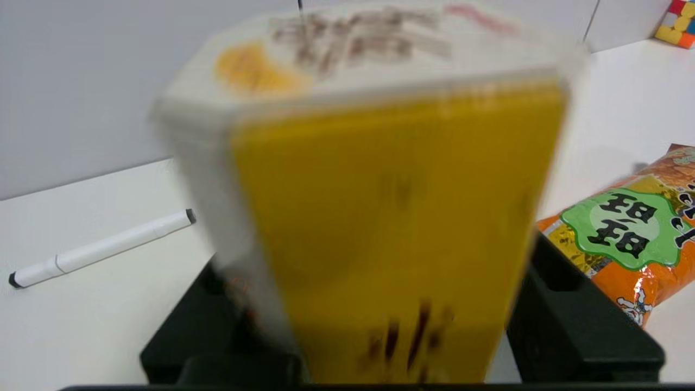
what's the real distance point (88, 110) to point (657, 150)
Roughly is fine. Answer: About 598 mm.
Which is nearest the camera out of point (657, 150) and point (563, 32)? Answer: Point (657, 150).
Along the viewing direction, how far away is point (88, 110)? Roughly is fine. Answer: About 367 mm.
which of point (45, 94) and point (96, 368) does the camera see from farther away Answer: Point (45, 94).
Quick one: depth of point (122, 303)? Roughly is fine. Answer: About 289 mm.
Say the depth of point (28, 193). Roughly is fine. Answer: About 408 mm.
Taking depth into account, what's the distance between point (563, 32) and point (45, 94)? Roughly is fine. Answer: About 638 mm.
